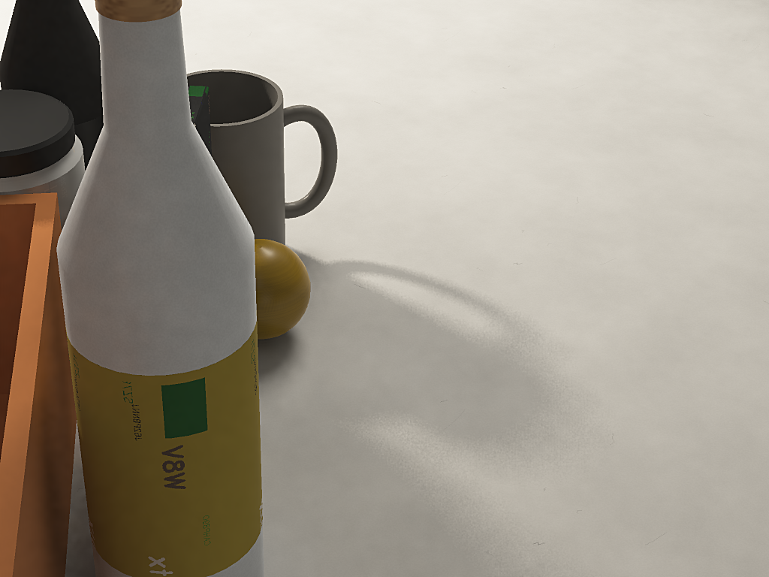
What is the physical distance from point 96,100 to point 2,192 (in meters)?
0.099

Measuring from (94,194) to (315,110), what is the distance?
13.55 inches

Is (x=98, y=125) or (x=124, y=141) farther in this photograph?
(x=98, y=125)

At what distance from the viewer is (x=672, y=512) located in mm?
711

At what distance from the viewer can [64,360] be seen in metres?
0.714

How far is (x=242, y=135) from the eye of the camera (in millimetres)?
806

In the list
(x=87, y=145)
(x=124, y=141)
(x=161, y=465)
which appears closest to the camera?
(x=124, y=141)

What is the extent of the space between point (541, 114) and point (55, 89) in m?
0.415

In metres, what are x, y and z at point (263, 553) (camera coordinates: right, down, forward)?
(-0.057, 0.125, 0.680)

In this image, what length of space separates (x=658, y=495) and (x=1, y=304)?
1.142 ft

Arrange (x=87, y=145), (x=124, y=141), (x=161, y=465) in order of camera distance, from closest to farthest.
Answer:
(x=124, y=141) → (x=161, y=465) → (x=87, y=145)

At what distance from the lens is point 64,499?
681 millimetres

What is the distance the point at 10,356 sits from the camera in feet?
2.484

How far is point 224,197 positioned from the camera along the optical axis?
543 millimetres

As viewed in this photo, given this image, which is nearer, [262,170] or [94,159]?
[94,159]

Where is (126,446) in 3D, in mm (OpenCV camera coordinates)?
(-102, 62, 569)

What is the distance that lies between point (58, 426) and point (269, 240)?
186mm

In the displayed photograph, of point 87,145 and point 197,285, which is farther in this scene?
point 87,145

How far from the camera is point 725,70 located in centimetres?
113.7

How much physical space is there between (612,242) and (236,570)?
0.394 m

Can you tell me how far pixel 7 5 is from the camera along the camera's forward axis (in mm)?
1206

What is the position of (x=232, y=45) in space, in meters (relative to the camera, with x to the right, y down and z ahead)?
(-0.122, -0.195, 1.152)

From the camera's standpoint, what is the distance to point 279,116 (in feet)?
2.707
